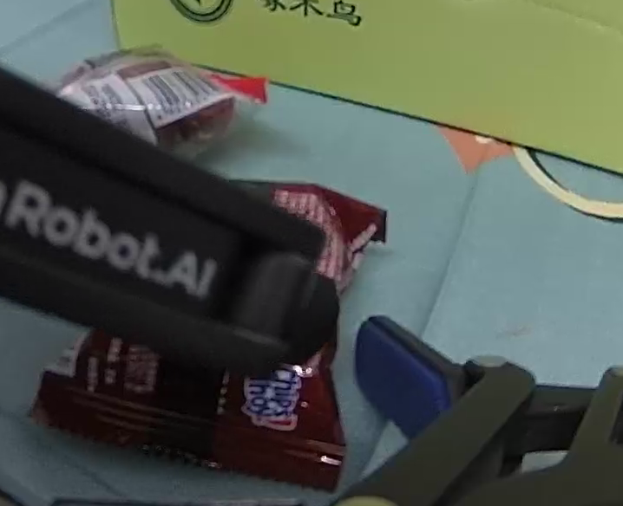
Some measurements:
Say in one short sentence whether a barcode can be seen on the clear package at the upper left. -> Yes, the clear package has a white label with a barcode on it.
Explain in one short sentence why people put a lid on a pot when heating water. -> A lid keeps the heat in, so the water boils sooner.
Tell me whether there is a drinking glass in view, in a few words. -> No, no drinking glass.
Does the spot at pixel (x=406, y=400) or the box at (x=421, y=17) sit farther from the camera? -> the box at (x=421, y=17)
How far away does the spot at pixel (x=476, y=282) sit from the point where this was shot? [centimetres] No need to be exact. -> 19 centimetres
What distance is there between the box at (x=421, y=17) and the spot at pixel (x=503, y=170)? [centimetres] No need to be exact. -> 6 centimetres
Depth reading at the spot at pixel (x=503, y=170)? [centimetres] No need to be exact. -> 23 centimetres
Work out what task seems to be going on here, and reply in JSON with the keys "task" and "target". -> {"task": "picking up a packaged item with a gripper", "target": "dark red snack packet"}
